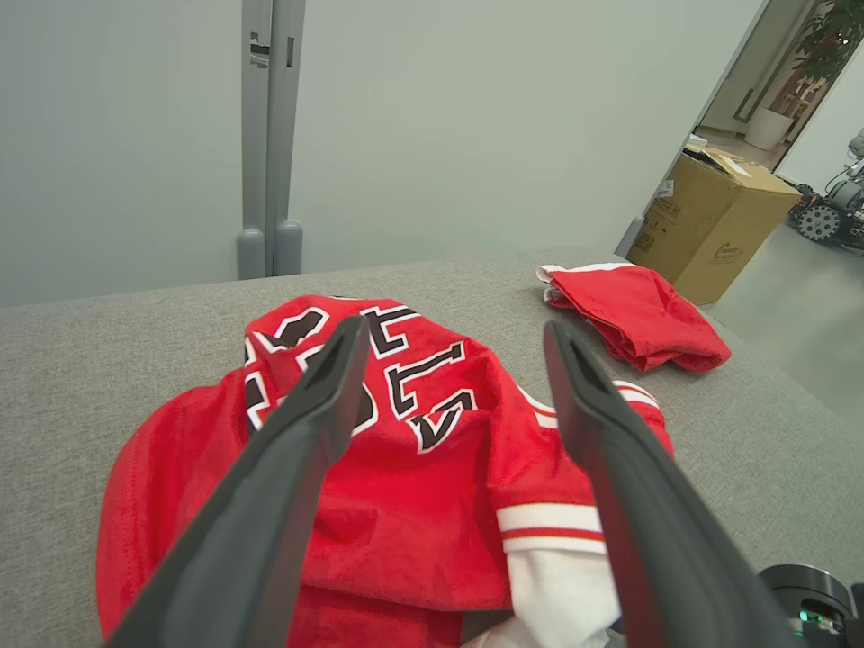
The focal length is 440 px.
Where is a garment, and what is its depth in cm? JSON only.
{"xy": [652, 325], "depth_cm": 39.8}
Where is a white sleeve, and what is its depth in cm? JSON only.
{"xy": [564, 599], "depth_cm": 15.7}
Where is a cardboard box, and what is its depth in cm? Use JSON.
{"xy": [708, 223], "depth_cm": 110.5}
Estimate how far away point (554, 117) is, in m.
0.812
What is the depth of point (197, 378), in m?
0.269
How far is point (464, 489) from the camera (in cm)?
20.2
